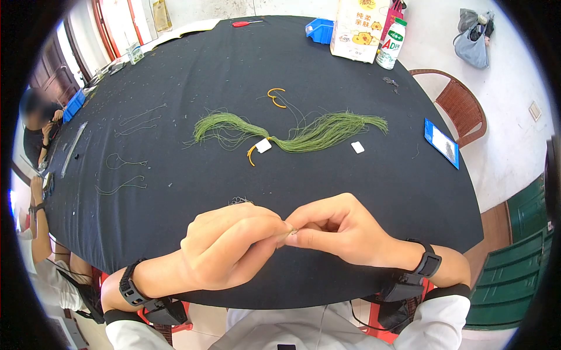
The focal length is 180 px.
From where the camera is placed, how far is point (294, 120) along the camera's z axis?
299mm

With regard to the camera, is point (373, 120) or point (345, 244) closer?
point (345, 244)

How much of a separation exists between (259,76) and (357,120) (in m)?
0.234

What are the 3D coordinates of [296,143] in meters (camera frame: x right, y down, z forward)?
(0.017, -0.057, 0.278)

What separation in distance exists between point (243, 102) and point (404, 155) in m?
0.327

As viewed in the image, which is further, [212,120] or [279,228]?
[212,120]

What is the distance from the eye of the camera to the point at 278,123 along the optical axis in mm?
293

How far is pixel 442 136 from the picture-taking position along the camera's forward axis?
0.322 m

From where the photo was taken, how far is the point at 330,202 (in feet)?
0.512

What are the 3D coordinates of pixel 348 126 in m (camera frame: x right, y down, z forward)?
(0.113, -0.099, 0.303)

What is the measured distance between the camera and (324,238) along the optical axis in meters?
0.143

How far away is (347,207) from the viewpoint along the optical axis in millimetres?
152

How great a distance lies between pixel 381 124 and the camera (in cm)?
31.3

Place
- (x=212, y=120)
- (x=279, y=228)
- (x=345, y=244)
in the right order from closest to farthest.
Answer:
(x=279, y=228), (x=345, y=244), (x=212, y=120)

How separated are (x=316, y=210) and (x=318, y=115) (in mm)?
217

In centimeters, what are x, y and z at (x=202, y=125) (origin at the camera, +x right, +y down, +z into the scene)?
(-14.6, -9.6, 28.2)

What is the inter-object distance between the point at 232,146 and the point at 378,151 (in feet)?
0.820

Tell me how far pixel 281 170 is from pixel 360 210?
0.136 meters

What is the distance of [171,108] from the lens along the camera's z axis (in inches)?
11.94

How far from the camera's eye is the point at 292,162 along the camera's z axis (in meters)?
0.267

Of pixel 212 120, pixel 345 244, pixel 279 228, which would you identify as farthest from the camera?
pixel 212 120

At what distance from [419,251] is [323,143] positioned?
8.41 inches

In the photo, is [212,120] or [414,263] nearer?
[414,263]
